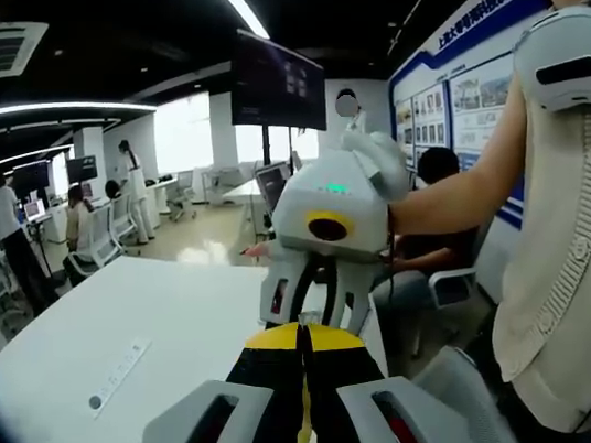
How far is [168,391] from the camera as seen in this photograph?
1.098 ft

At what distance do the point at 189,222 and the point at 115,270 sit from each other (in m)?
3.60

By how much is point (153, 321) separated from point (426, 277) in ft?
3.73

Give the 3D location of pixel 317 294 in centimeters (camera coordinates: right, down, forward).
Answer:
(6.3, 22.0, 67.5)

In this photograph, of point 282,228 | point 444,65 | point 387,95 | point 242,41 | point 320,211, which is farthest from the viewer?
point 387,95

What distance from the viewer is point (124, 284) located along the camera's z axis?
0.72 meters

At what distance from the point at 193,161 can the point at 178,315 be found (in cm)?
499.5

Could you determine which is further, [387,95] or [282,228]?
[387,95]

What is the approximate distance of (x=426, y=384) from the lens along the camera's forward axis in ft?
0.87

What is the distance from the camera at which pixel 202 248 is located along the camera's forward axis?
9.833ft

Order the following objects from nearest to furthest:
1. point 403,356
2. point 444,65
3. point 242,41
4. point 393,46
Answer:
point 242,41
point 403,356
point 444,65
point 393,46

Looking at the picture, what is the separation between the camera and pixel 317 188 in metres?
0.13

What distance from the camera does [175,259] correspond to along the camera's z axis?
270.5 cm

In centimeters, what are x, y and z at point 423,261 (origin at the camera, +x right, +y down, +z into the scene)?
(62.6, 20.1, 100.8)

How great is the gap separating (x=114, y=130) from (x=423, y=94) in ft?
23.66

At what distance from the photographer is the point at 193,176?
15.617 feet

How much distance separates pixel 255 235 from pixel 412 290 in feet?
8.45

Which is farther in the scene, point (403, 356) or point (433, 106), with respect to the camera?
point (433, 106)

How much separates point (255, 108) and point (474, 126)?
73.78 inches

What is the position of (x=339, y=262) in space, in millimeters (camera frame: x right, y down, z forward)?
(33, 31, 173)

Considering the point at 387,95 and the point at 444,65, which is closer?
the point at 444,65

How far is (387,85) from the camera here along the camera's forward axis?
394.1 cm

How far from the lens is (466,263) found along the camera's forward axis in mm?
928
